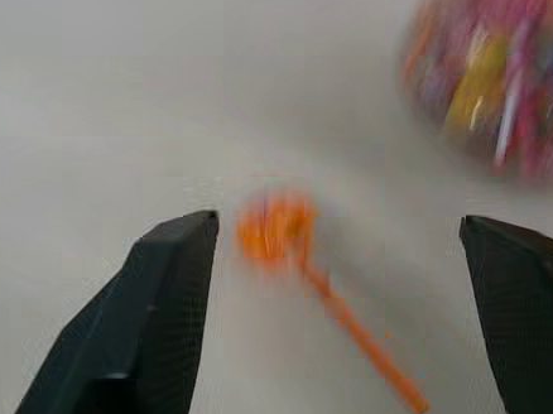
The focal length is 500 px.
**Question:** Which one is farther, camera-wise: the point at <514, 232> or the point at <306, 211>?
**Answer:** the point at <306, 211>

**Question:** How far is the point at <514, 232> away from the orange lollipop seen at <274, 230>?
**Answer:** 9.2 centimeters

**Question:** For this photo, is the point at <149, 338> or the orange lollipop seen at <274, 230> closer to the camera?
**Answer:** the point at <149, 338>

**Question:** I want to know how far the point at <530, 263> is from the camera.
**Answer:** 7.3 centimeters

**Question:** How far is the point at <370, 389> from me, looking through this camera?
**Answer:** 13.2 centimeters

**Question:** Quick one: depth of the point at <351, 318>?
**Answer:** 15.0 centimeters

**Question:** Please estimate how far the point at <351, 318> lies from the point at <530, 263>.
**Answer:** 8.3 centimeters

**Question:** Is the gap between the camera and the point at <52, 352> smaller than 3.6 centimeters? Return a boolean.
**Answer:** false

